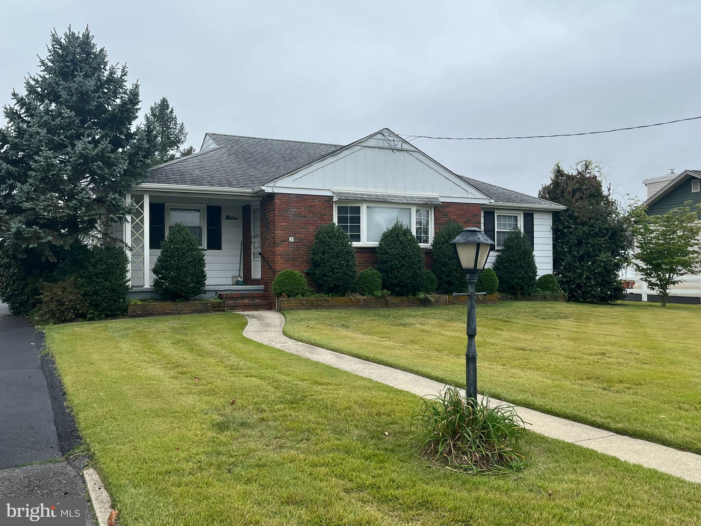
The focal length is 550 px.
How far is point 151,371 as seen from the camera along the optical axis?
732 centimetres

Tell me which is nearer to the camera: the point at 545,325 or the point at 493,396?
the point at 493,396

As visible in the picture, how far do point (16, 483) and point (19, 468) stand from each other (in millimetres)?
347

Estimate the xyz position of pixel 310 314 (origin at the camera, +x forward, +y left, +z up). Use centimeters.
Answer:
(1341, 97, -126)

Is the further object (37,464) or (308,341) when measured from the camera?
(308,341)

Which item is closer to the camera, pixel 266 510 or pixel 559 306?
pixel 266 510

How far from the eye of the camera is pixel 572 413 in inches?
215

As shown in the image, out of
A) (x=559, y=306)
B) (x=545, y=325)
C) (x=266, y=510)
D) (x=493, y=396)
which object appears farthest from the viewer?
(x=559, y=306)

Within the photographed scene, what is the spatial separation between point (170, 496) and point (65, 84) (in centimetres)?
1310

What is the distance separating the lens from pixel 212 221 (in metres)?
17.2

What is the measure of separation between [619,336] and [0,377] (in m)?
10.7

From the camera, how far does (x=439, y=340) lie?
33.7 feet

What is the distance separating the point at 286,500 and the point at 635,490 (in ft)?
7.57

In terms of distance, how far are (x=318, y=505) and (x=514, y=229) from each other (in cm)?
1733

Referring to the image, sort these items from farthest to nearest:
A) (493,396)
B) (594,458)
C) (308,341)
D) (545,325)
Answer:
(545,325) > (308,341) > (493,396) > (594,458)

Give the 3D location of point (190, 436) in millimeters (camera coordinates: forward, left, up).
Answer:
(4641, 1352, -1464)

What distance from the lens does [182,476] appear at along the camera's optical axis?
3.85 meters

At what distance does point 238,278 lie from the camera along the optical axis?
17.5 m

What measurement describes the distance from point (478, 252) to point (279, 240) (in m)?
11.2

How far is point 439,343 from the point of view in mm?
9969

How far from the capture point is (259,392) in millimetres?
6098

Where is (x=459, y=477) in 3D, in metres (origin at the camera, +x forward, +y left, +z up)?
(3.90, -0.77, -1.52)

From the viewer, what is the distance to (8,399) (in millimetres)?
6316
